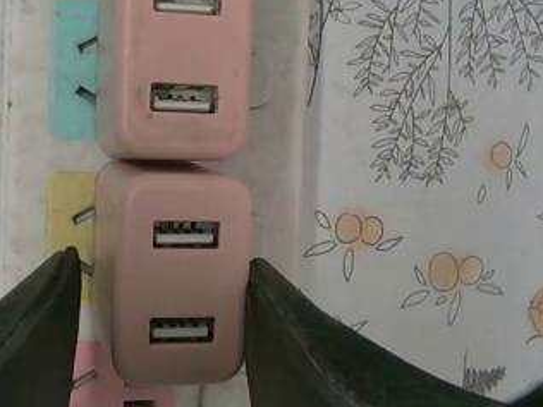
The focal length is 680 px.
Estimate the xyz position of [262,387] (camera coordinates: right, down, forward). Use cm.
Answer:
(-0.2, 2.9, 10.9)

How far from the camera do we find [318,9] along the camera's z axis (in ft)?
0.690

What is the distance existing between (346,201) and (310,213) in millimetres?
13

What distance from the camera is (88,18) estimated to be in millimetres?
158

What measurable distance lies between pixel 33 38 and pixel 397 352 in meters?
0.150

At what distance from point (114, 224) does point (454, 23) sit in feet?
0.486

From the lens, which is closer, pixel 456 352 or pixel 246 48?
pixel 246 48

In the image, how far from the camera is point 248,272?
12.9 centimetres

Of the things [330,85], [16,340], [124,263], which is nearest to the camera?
[16,340]

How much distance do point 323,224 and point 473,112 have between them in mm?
63

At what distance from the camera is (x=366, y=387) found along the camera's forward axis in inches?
3.14

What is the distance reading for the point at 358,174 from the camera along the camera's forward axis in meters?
0.219

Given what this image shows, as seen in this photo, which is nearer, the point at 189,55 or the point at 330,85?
the point at 189,55

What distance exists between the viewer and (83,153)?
0.160m

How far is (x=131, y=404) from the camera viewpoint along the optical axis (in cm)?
16.9

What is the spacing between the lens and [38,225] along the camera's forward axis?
0.158 meters

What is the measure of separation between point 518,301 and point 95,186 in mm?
156

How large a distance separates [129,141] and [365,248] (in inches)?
4.63

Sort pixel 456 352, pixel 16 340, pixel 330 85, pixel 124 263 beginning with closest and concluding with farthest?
pixel 16 340 → pixel 124 263 → pixel 330 85 → pixel 456 352

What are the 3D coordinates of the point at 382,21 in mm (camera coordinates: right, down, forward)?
(34, -57, 218)

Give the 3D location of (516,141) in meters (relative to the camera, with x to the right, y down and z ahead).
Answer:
(0.080, -0.021, 0.237)

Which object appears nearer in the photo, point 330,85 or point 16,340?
point 16,340

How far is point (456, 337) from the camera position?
0.772 feet
